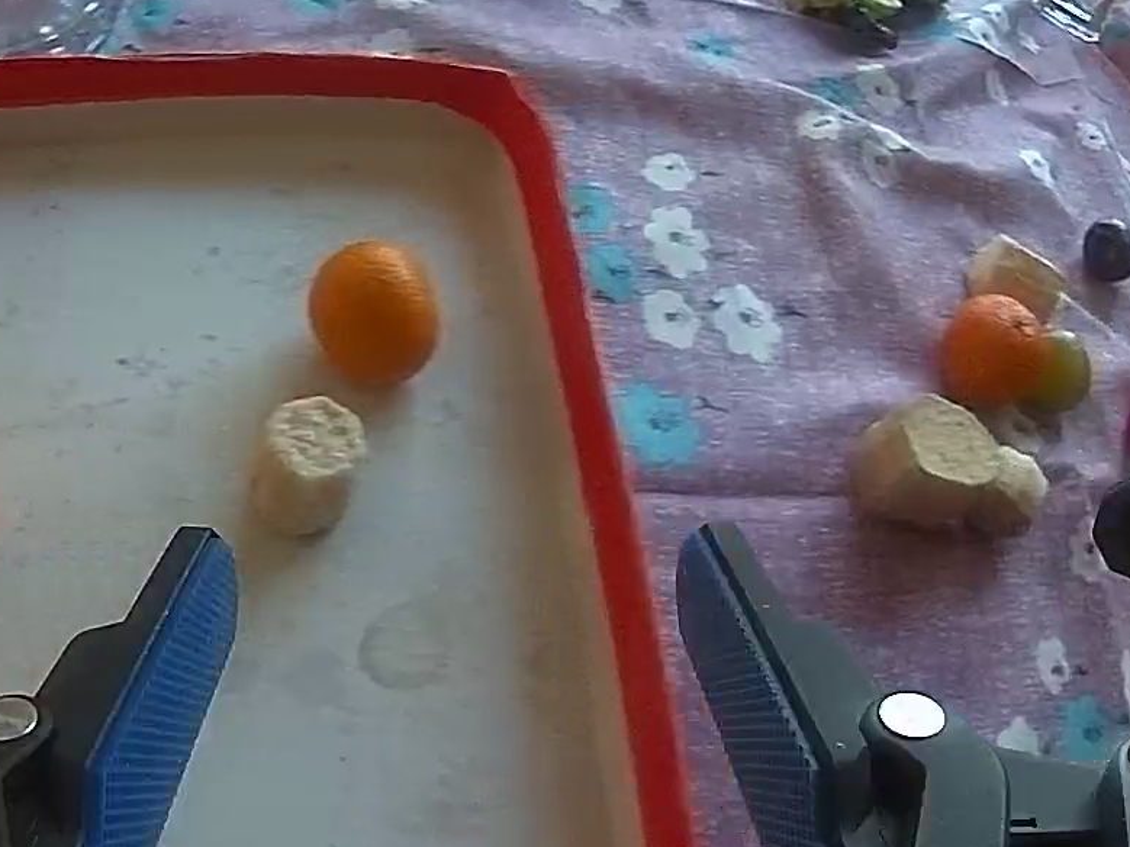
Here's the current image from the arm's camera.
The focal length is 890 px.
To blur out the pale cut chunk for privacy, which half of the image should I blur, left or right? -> left
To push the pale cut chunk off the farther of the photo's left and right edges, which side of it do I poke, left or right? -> left
